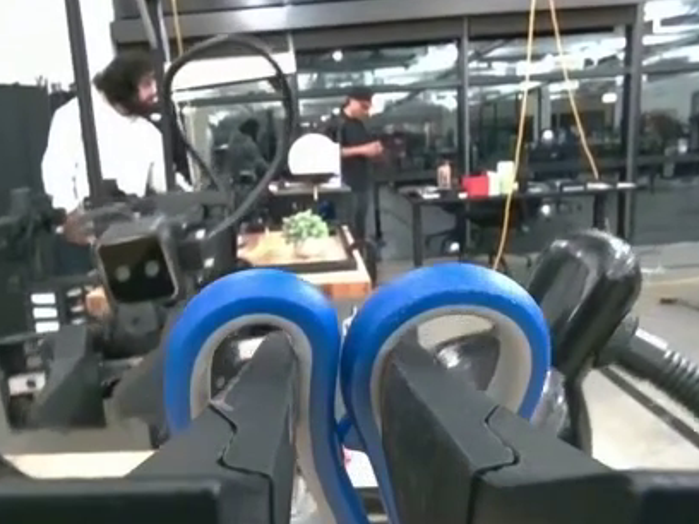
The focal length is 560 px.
### How far is the spot at pixel (x=460, y=98) from me, looking through this camera?
A. 1091 millimeters B. 1755 millimeters C. 4543 millimeters D. 2824 millimeters
C

### The spot at pixel (x=297, y=28) to the spot at pixel (x=398, y=309), how far?
A. 4700 millimeters B. 7637 millimeters
A

### From the camera, how far is the spot at pixel (x=148, y=345)?
A. 303 millimeters B. 213 millimeters C. 150 millimeters
A

### How far from the camera would you say the spot at pixel (x=396, y=319) is?
A. 49 millimeters B. 25 millimeters C. 13 millimeters D. 94 millimeters
D

### I want the depth gap: how far behind the spot at pixel (x=495, y=307) is the spot at pixel (x=665, y=377)?
A. 206 millimeters B. 376 millimeters
A

### I wonder if the spot at pixel (x=398, y=309) is further away from the camera than the spot at pixel (x=297, y=28).
A. Yes B. No
B

### Kindly provide the distance between the spot at pixel (x=460, y=98) and the spot at pixel (x=665, y=377).
A. 4510 millimeters B. 8272 millimeters
A

